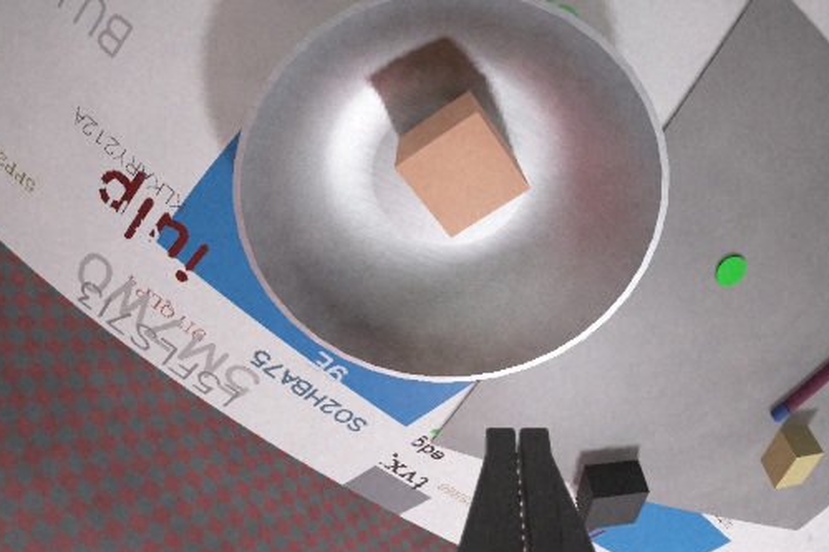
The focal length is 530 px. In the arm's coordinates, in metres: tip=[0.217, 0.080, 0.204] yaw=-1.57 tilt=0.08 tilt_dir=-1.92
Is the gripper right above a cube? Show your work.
Cube: pixel (460, 164)
Going straight down, the gripper lands at: (469, 186)
Offset right in the picture ≈ -0.003 m
Offset up in the picture ≈ 0.009 m
Picture right, in the arm's axes = (cos(yaw), sin(yaw)) = (cos(-1.57), sin(-1.57)) = (0.001, -1.000)
Picture up, in the arm's axes = (-sin(yaw), cos(yaw)) = (1.000, 0.001)
Move = offset right * picture right + offset up * picture up = -0.003 * (0.001, -1.000) + 0.009 * (1.000, 0.001) = (0.009, 0.003) m
Goal = tip + move = (0.217, 0.080) + (0.009, 0.003) = (0.226, 0.083) m
Length of the move = sqrt(0.009^2 + 0.003^2) = 0.009 m
Lined up (within 0.02 m)? 0.009 < 0.02, so yes
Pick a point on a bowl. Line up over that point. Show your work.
Bowl: pixel (385, 242)
Going straight down, the gripper lands at: (469, 186)
Offset right in the picture ≈ -0.035 m
Offset up in the picture ≈ -0.042 m
Picture right, in the arm's axes = (cos(yaw), sin(yaw)) = (cos(-1.57), sin(-1.57)) = (0.001, -1.000)
Picture up, in the arm's axes = (-sin(yaw), cos(yaw)) = (1.000, 0.001)
Move = offset right * picture right + offset up * picture up = -0.035 * (0.001, -1.000) + (-0.042) * (1.000, 0.001) = (-0.042, 0.035) m
Goal = tip + move = (0.217, 0.080) + (-0.042, 0.035) = (0.175, 0.115) m
Length of the move = sqrt((-0.042)^2 + 0.035^2) = 0.055 m
Lined up before the move (within 0.02 m)? 0.055 >= 0.02, so no
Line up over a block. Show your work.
Block: pixel (610, 494)
Going straight down, the gripper lands at: (469, 186)
Offset right in the picture ≈ 0.101 m
Offset up in the picture ≈ -0.223 m
Picture right, in the arm's axes = (cos(yaw), sin(yaw)) = (cos(-1.57), sin(-1.57)) = (0.001, -1.000)
Picture up, in the arm's axes = (-sin(yaw), cos(yaw)) = (1.000, 0.001)
Move = offset right * picture right + offset up * picture up = 0.101 * (0.001, -1.000) + (-0.223) * (1.000, 0.001) = (-0.223, -0.101) m
Goal = tip + move = (0.217, 0.080) + (-0.223, -0.101) = (-0.006, -0.021) m
Length of the move = sqrt((-0.223)^2 + (-0.101)^2) = 0.245 m
Lined up before the move (within 0.02 m)? 0.245 >= 0.02, so no
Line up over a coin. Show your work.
Coin: pixel (730, 271)
Going straight down, the gripper lands at: (469, 186)
Offset right in the picture ≈ 0.148 m
Offset up in the picture ≈ -0.063 m
Picture right, in the arm's axes = (cos(yaw), sin(yaw)) = (cos(-1.57), sin(-1.57)) = (0.001, -1.000)
Picture up, in the arm's axes = (-sin(yaw), cos(yaw)) = (1.000, 0.001)
Move = offset right * picture right + offset up * picture up = 0.148 * (0.001, -1.000) + (-0.063) * (1.000, 0.001) = (-0.063, -0.148) m
Goal = tip + move = (0.217, 0.080) + (-0.063, -0.148) = (0.154, -0.068) m
Length of the move = sqrt((-0.063)^2 + (-0.148)^2) = 0.161 m
Lined up before the move (within 0.02 m)? 0.161 >= 0.02, so no
